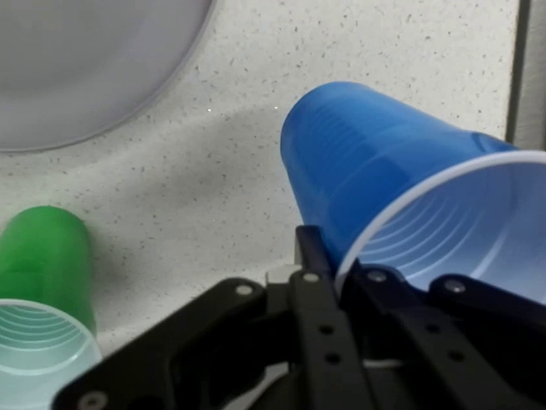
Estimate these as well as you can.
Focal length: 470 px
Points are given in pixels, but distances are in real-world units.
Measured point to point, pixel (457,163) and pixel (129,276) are 0.299m apart.
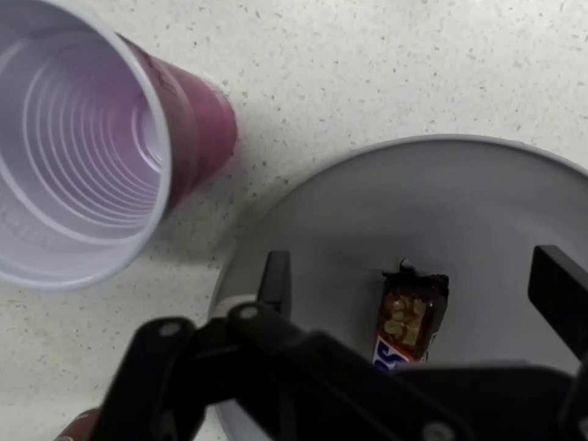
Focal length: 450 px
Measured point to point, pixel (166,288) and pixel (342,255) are 0.111m apart.
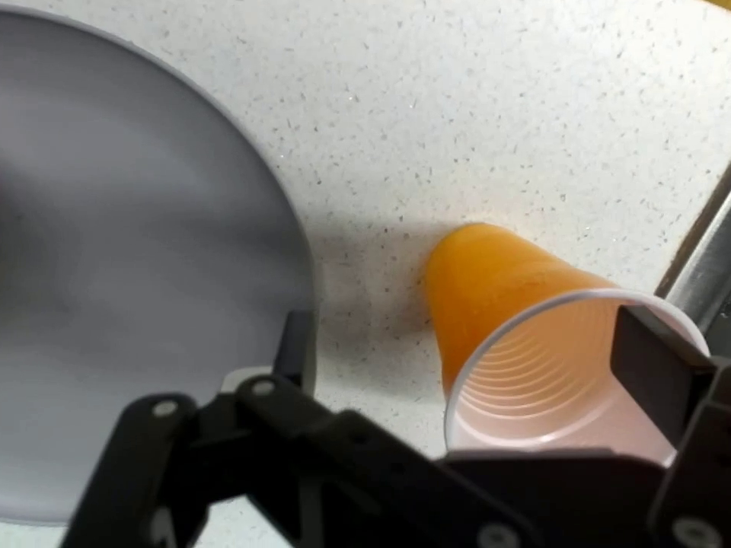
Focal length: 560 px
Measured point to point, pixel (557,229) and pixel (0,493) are 0.334m apart.
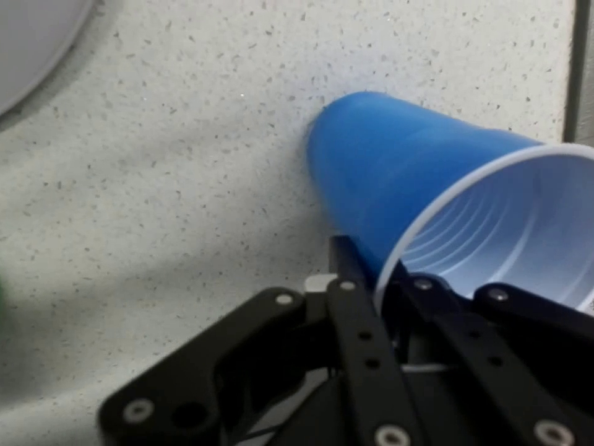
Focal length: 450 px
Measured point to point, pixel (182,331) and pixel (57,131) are 0.142m apart.
